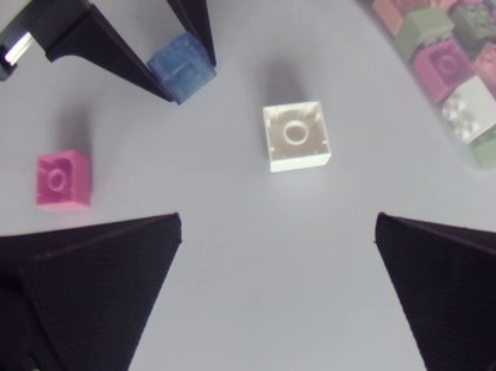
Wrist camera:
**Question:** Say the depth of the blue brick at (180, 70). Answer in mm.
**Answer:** Approx. 171 millimetres

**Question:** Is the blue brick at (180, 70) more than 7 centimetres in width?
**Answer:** No

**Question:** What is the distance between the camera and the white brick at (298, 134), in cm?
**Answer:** Approx. 16.7 centimetres

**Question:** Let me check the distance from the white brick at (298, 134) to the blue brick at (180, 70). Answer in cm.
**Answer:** Approx. 7.6 centimetres

